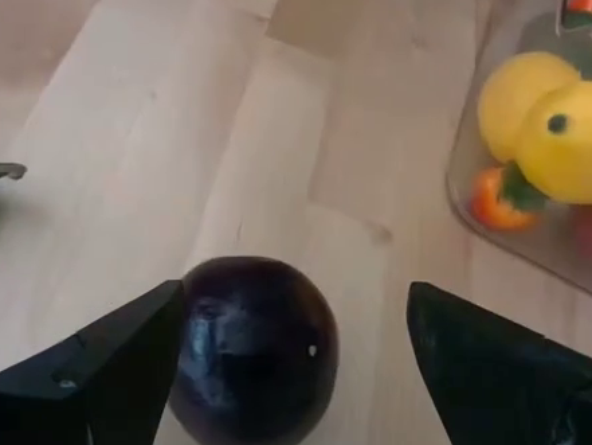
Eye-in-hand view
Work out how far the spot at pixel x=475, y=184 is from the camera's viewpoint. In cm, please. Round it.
about 24 centimeters
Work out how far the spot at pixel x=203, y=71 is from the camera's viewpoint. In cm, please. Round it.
about 23 centimeters
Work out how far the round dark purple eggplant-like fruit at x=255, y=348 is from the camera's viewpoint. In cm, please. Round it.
about 13 centimeters
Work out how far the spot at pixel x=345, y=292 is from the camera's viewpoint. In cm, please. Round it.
about 21 centimeters
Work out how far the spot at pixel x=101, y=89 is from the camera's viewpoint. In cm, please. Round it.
about 21 centimeters
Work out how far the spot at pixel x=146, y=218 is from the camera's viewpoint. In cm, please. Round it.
about 19 centimeters
